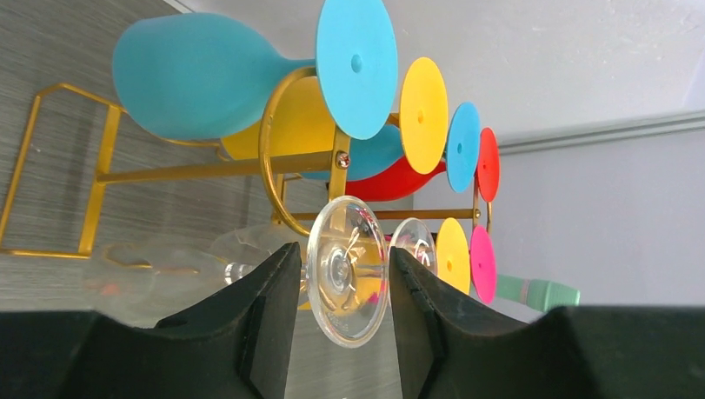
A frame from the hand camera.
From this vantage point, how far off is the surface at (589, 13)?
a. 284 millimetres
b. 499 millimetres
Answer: b
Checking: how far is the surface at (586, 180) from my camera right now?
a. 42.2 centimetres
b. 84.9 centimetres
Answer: b
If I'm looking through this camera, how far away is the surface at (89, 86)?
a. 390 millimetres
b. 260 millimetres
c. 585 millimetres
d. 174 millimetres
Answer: a
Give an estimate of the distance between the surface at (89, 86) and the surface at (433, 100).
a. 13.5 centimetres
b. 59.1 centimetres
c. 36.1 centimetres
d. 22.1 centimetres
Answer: c
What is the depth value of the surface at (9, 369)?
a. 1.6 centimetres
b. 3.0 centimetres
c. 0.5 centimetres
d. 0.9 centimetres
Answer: b
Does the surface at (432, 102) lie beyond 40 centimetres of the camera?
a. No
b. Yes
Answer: a
